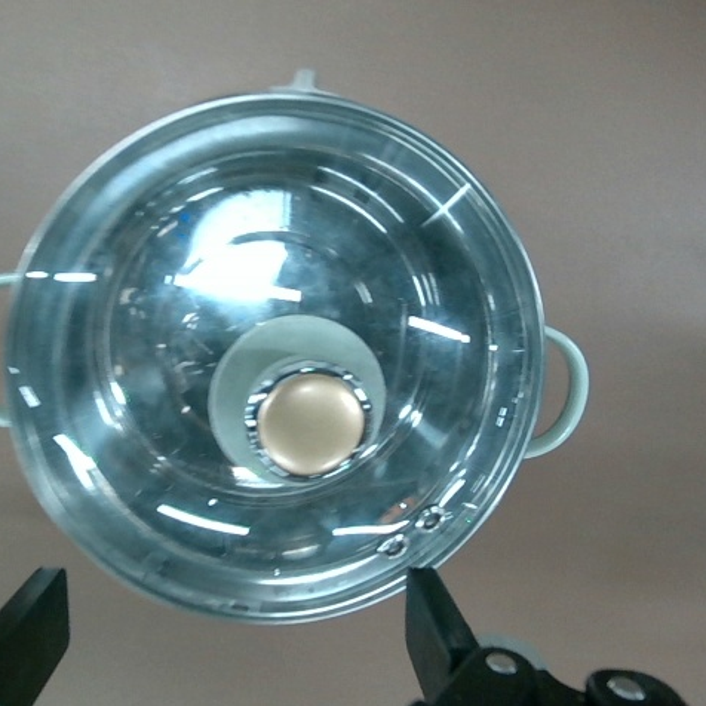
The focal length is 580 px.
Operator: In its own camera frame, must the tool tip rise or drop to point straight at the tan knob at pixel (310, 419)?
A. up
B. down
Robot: A. up
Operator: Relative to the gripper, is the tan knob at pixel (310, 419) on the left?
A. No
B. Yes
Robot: A. No
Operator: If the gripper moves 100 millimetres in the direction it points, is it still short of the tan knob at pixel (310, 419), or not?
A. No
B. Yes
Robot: A. No
